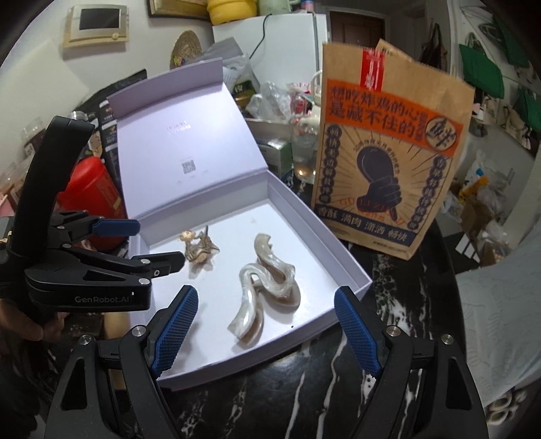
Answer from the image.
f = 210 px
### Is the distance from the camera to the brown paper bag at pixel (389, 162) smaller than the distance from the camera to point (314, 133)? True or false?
True

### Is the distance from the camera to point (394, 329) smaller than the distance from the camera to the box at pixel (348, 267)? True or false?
True

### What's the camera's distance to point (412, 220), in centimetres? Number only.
19.7

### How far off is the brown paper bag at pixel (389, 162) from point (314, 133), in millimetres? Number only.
209

